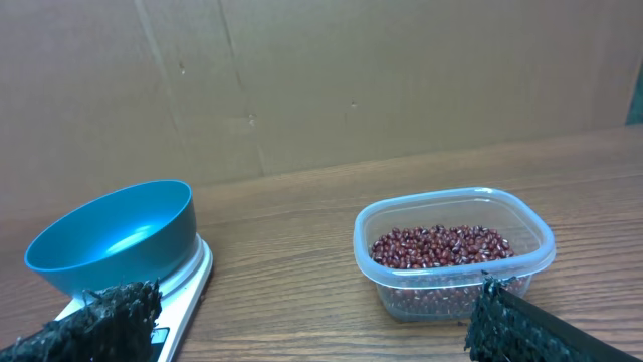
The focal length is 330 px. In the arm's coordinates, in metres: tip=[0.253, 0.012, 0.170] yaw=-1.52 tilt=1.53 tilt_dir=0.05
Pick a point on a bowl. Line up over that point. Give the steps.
Bowl: at (144, 247)
Going straight down, the gripper lands: below the picture
Offset right in the picture ≈ -0.182 m
Offset up in the picture ≈ 0.173 m
Picture right, in the arm's axes = (cos(yaw), sin(yaw)) = (cos(-1.52), sin(-1.52)) = (0.051, -0.999)
Picture up, in the arm's axes = (-sin(yaw), cos(yaw)) = (0.999, 0.051)
Move = offset right × picture right + offset up × picture up = -0.182 × (0.051, -0.999) + 0.173 × (0.999, 0.051) = (0.164, 0.191) m
New position = tip + move = (0.253, 0.012) + (0.164, 0.191) = (0.417, 0.203) m
Length of the move = √(0.164² + 0.191²) = 0.252 m
Already lined up (within 0.02 m)? 0.252 ≥ 0.02, so no
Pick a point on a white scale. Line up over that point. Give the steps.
White scale: at (182, 287)
Going straight down, the gripper lands: below the picture
Offset right in the picture ≈ -0.178 m
Offset up in the picture ≈ 0.191 m
Picture right, in the arm's axes = (cos(yaw), sin(yaw)) = (cos(-1.52), sin(-1.52)) = (0.051, -0.999)
Picture up, in the arm's axes = (-sin(yaw), cos(yaw)) = (0.999, 0.051)
Move = offset right × picture right + offset up × picture up = -0.178 × (0.051, -0.999) + 0.191 × (0.999, 0.051) = (0.182, 0.188) m
New position = tip + move = (0.253, 0.012) + (0.182, 0.188) = (0.435, 0.200) m
Length of the move = √(0.182² + 0.188²) = 0.262 m
Already lined up (within 0.02 m)? 0.262 ≥ 0.02, so no
